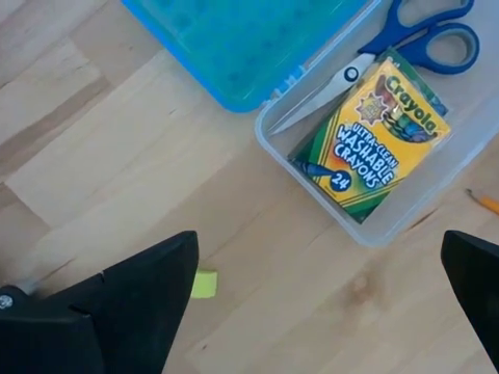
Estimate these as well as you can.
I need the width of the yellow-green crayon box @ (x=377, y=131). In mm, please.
72
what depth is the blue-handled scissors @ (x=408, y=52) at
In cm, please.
26.4
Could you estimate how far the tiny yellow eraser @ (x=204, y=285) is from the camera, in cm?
27.2
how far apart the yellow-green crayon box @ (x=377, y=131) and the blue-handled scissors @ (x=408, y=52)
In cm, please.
7.7
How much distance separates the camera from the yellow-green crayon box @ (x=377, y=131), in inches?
9.4
